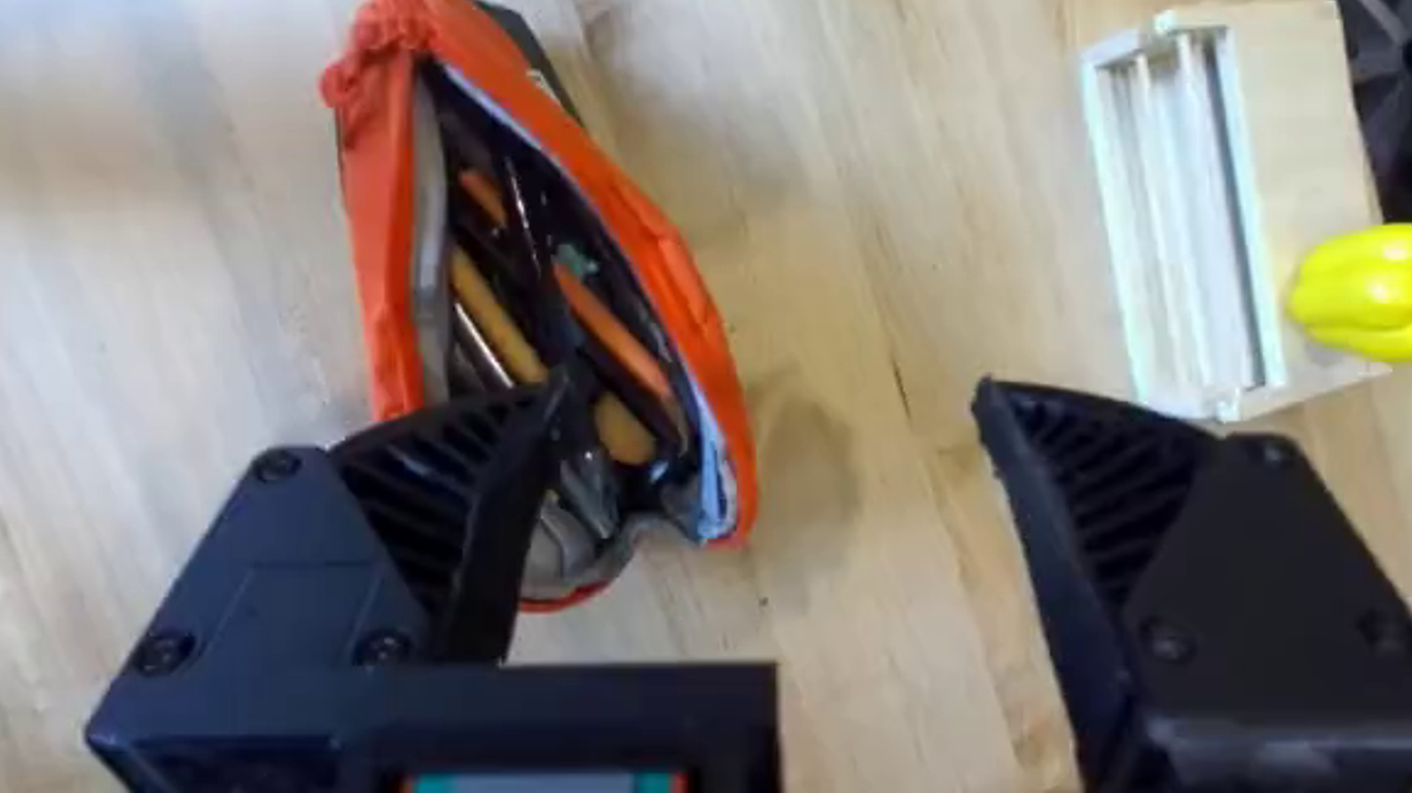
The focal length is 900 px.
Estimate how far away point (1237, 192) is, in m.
0.425
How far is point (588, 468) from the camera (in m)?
0.339
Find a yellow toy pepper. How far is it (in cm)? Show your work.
Location: (1378, 294)
Edge pixels: (1361, 355), (1405, 223)
Size in the image = sqrt((1405 - 1361)**2 + (355 - 223)**2) = 139 px
True size ~ 5.9 cm
Depth = focal length * true size / size in the image = 900 * 5.9 / 139 = 38.2 cm
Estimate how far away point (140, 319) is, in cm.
32.7
